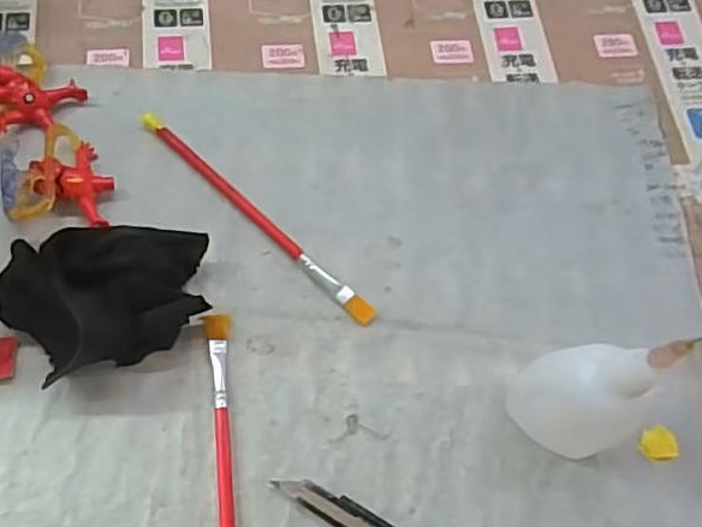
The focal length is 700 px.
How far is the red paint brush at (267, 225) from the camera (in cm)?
34.4
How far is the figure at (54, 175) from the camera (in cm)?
33.5
